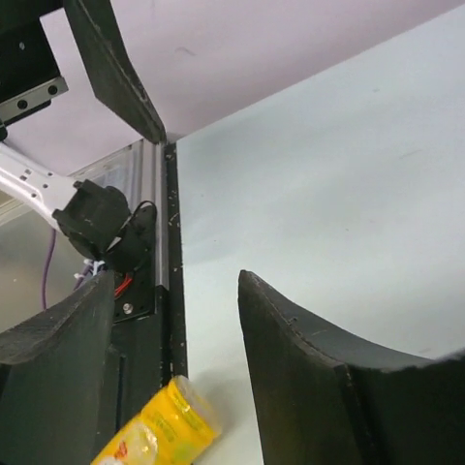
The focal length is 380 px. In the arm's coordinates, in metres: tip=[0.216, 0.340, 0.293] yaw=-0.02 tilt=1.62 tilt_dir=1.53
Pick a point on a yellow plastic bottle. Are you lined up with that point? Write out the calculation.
Yellow plastic bottle: pixel (175, 426)
Where the gripper would land if lowered vertically: (322, 441)
Offset right in the picture ≈ -0.115 m
Offset up in the picture ≈ 0.014 m
Picture right, in the arm's axes = (cos(yaw), sin(yaw)) = (cos(-0.02), sin(-0.02)) = (1.000, -0.020)
Picture up, in the arm's axes = (-sin(yaw), cos(yaw)) = (0.020, 1.000)
Move = offset right * picture right + offset up * picture up = -0.115 * (1.000, -0.020) + 0.014 * (0.020, 1.000) = (-0.115, 0.016) m
Target = tip + move = (0.216, 0.340) + (-0.115, 0.016) = (0.101, 0.356) m
Length of the move = sqrt((-0.115)^2 + 0.016^2) = 0.116 m
Lined up (within 0.02 m)? 0.116 >= 0.02, so no
